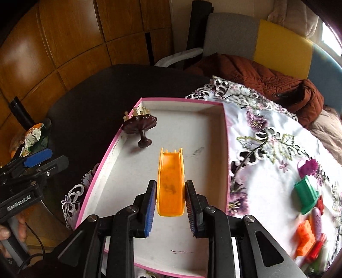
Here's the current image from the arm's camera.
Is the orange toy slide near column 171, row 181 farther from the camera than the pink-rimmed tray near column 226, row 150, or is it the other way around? The pink-rimmed tray
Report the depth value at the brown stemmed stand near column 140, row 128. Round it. 0.22 metres
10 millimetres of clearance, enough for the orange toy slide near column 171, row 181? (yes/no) No
